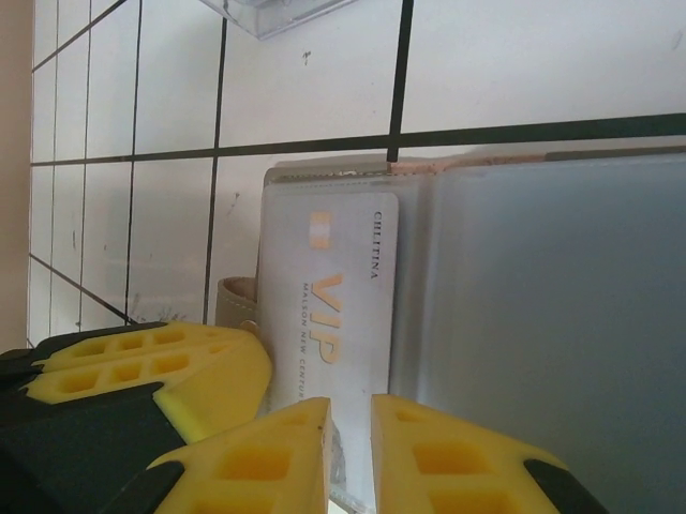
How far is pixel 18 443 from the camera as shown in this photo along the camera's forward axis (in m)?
0.10

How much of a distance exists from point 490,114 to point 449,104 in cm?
1.2

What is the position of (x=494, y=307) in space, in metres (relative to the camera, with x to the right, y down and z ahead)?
(0.033, 0.010, 0.091)

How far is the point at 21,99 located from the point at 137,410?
1.806 ft

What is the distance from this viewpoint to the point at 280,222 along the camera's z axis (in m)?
0.14

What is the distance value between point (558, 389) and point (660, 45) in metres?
0.07

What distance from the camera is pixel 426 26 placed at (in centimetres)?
11.2

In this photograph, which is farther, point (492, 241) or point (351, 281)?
point (351, 281)

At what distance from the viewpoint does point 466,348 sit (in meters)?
0.10

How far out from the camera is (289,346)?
0.14m

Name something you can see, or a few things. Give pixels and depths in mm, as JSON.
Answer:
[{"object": "credit card", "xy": [339, 278], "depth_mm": 122}]

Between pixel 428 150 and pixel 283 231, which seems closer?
pixel 428 150

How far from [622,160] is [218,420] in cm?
11.5

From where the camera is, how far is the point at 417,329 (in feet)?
0.34

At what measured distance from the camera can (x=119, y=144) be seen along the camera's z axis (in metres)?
0.27

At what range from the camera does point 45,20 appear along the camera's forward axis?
410 mm

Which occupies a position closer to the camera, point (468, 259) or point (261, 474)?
point (261, 474)

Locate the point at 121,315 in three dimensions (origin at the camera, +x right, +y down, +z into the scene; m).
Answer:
(-0.143, 0.035, 0.272)
